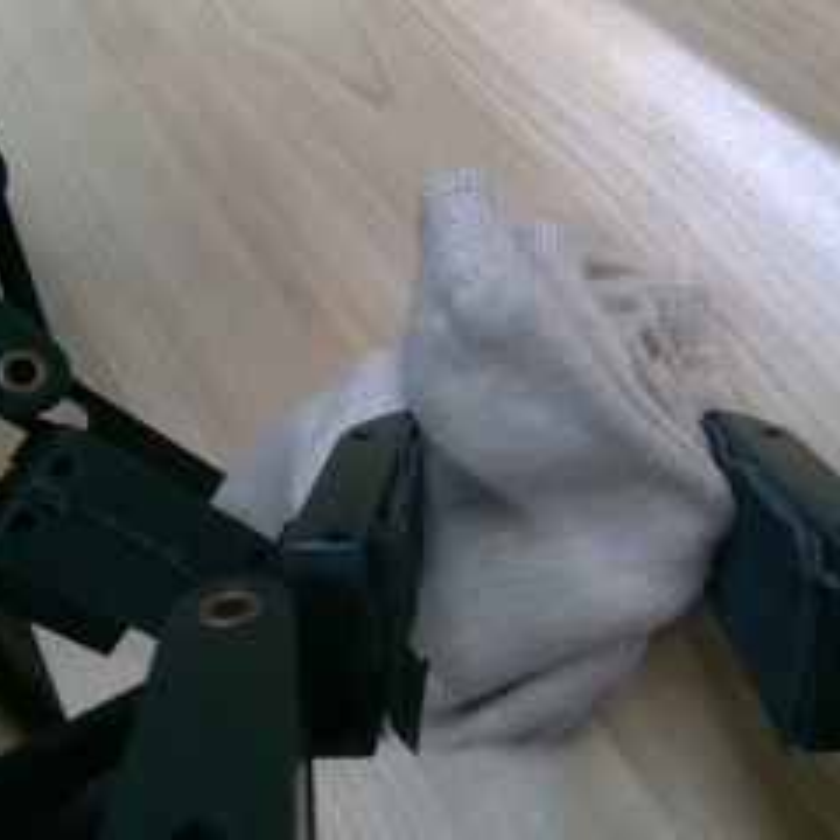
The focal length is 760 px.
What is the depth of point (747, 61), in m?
0.130
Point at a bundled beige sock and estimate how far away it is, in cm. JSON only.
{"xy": [547, 362], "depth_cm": 8.0}
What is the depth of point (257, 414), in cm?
14.6
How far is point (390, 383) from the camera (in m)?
0.097
